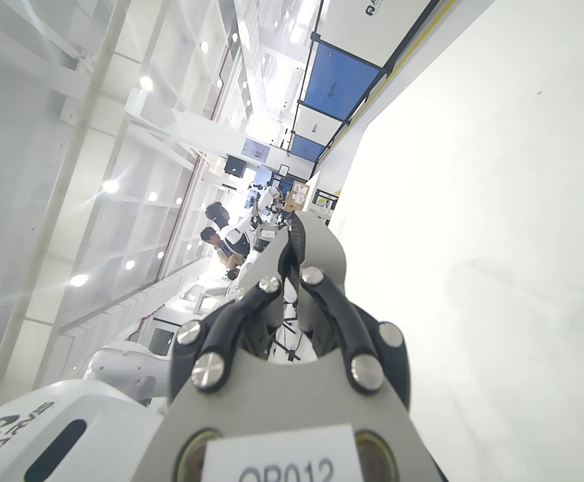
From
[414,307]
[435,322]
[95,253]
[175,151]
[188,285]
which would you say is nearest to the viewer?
[435,322]

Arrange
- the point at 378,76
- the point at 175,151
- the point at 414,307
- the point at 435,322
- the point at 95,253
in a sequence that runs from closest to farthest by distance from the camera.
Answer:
the point at 435,322 → the point at 414,307 → the point at 378,76 → the point at 95,253 → the point at 175,151

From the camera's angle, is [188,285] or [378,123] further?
[188,285]

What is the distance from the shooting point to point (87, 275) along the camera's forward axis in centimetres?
344.4

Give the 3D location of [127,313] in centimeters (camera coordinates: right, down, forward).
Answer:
(-354.6, 174.8, 407.3)

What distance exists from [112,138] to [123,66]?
3.369 ft

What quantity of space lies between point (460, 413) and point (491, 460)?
0.104 feet

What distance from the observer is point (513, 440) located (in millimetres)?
134

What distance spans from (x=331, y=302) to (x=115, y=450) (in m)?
0.44

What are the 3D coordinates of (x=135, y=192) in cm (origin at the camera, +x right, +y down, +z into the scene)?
(-318.7, -63.8, 381.6)

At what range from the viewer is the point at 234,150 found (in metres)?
3.85

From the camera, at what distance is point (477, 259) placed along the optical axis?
0.682 feet

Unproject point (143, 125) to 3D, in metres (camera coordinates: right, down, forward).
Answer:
(-2.687, -1.689, 3.393)

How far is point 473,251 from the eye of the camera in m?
0.21

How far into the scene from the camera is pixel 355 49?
2.37 metres

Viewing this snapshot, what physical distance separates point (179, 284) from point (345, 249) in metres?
5.69

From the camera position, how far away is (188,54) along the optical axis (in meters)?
3.77

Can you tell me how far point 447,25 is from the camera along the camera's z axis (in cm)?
166.1

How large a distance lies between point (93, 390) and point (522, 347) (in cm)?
56.8

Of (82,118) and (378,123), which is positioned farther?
(82,118)

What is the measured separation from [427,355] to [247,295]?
0.24 meters

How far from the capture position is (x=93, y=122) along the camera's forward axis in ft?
9.45

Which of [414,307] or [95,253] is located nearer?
[414,307]
